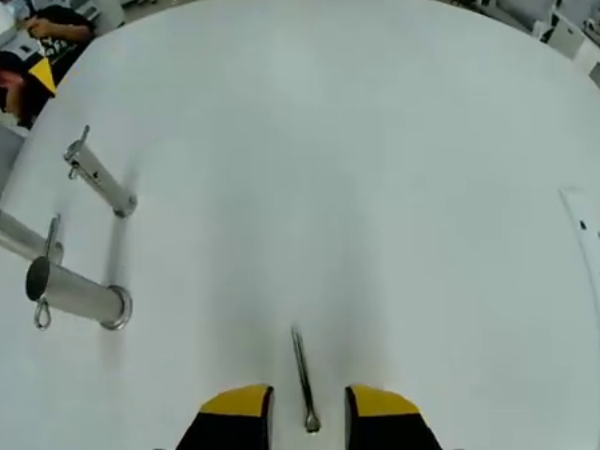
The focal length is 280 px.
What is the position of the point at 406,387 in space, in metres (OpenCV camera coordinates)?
(0.052, 0.075, 0.112)

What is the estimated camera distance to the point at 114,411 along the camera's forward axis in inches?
4.04

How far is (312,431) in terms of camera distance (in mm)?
103

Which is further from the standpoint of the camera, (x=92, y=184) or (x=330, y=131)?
(x=330, y=131)

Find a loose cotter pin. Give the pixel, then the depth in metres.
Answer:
(304,378), 0.115 metres

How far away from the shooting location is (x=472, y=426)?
0.10m

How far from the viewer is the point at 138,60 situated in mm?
251

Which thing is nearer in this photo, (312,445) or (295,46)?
(312,445)

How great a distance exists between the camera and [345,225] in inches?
5.90

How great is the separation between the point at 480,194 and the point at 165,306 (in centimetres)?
20.1

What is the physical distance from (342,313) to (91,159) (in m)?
0.15

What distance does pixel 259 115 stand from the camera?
189 millimetres

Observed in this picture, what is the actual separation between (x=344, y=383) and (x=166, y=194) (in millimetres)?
145

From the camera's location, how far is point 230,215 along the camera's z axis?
0.502 ft

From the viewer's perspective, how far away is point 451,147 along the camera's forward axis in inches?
7.03

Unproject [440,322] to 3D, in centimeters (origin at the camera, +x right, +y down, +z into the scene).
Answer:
(7.2, 4.7, 12.6)

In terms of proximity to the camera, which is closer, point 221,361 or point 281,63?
point 221,361

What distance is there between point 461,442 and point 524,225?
0.14 meters
